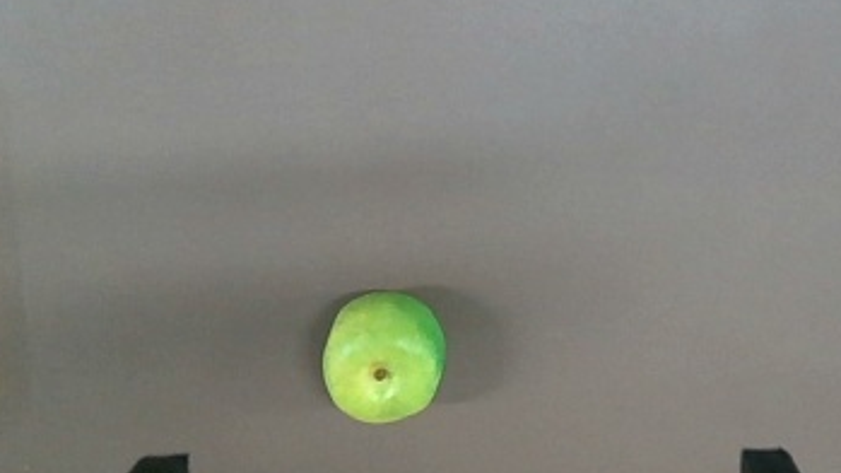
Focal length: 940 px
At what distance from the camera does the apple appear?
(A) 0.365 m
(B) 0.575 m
B
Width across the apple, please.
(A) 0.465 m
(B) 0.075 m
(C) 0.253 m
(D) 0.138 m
B
